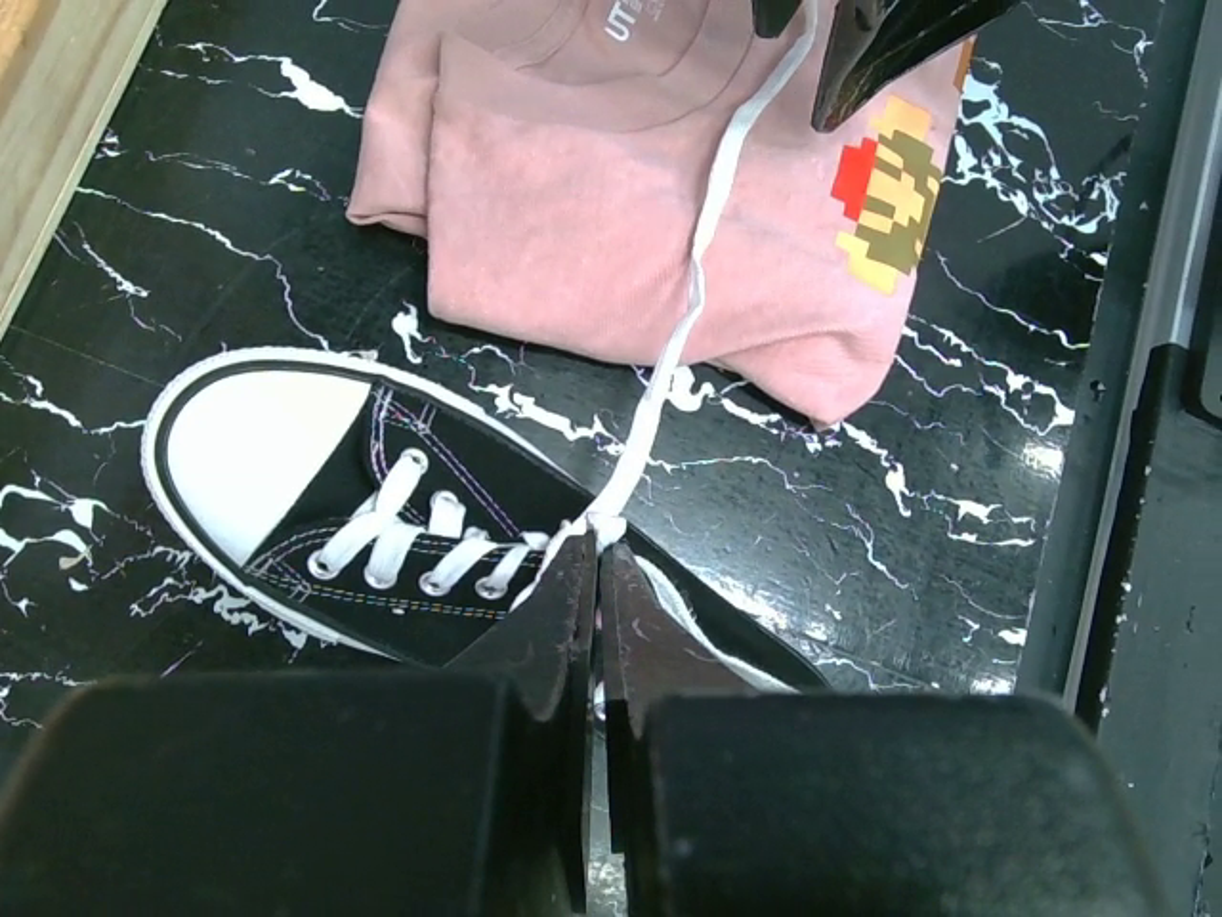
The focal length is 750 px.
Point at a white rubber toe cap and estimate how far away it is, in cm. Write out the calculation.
Location: (252, 434)
Edge pixels: (195, 391), (310, 480)
Apparent size = √((310 − 195)² + (480 − 391)²) = 145 px
Actual size ≈ 4.4 cm
Depth = focal length × actual size / apparent size = 750 × 4.4 / 145 = 22.8 cm
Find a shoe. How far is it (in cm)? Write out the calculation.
Location: (358, 497)
Edge pixels: (261, 606), (427, 381)
Apparent size = √((427 − 261)² + (606 − 381)²) = 280 px
Actual size ≈ 8.8 cm
Depth = focal length × actual size / apparent size = 750 × 8.8 / 280 = 23.6 cm
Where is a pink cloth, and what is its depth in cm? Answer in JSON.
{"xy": [569, 151], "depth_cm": 27.6}
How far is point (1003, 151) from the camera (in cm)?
35.4
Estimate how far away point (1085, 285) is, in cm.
35.4
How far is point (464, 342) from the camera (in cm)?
28.3
